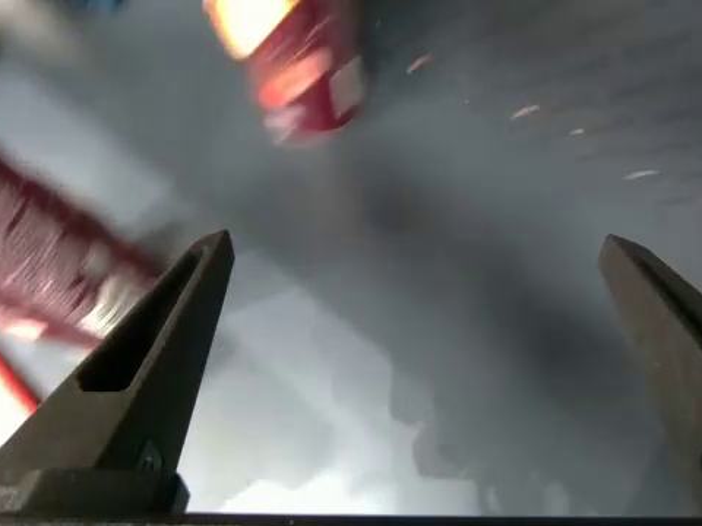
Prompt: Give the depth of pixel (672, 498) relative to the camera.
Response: 210 millimetres.

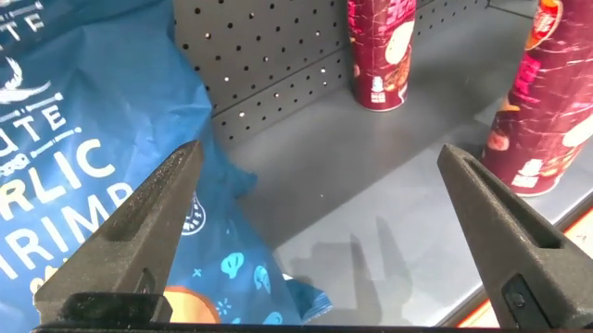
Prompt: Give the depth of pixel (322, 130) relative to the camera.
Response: 381 millimetres.

